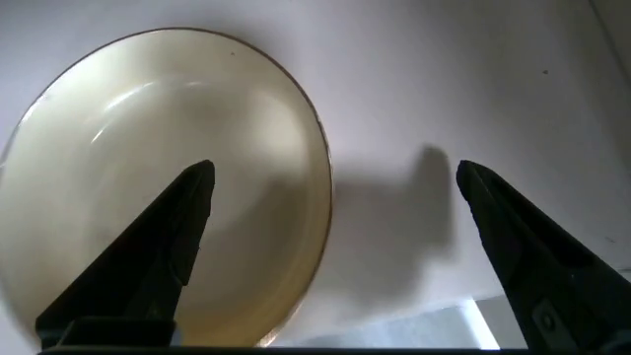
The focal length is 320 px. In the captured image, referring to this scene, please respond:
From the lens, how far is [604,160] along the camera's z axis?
13.8 centimetres

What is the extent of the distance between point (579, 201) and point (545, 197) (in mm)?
14

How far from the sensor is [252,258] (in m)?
0.15

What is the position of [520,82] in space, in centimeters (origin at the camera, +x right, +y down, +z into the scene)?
(8.9, -4.0, 14.0)

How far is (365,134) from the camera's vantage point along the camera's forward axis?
0.15 metres

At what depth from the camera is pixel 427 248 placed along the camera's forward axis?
0.445ft

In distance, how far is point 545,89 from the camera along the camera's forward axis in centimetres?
13.8

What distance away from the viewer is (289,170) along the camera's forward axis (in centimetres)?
15.9

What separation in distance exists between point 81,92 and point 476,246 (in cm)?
19.0

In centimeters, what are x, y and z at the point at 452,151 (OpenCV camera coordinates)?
(5.9, -1.1, 14.1)

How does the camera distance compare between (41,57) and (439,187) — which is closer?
(439,187)

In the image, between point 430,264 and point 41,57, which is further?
point 41,57

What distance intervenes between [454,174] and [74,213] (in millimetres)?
177

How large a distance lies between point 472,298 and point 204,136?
0.461 feet

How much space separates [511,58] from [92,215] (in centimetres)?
20.8

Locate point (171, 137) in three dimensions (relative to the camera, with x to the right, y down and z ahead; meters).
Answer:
(-0.072, -0.019, 0.163)

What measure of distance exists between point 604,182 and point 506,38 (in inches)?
2.91

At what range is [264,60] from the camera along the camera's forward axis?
0.15 m

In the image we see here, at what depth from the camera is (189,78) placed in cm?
15.9

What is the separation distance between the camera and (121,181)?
16.3 cm
